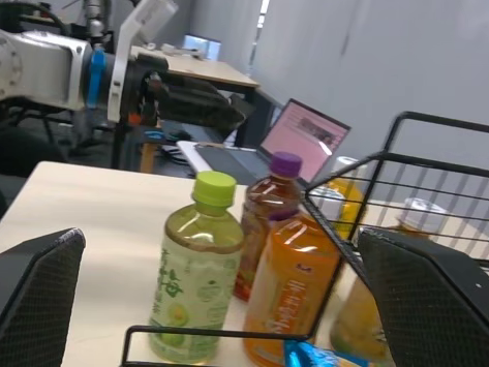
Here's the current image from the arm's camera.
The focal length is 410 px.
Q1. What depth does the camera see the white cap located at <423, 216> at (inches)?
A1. 12.3

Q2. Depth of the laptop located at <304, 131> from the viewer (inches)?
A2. 48.4

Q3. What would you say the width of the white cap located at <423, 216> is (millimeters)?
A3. 33

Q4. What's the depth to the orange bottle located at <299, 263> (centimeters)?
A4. 30.6

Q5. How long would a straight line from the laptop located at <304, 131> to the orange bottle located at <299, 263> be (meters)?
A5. 0.994

